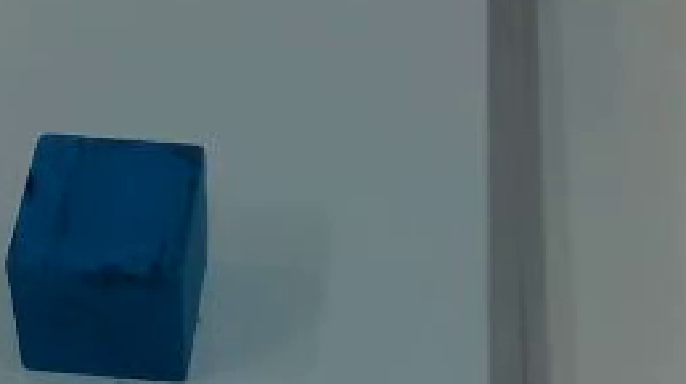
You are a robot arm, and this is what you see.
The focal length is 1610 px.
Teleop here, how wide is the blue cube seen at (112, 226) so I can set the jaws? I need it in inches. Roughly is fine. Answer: 2 inches
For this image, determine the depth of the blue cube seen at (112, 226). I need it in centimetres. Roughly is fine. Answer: 44 centimetres
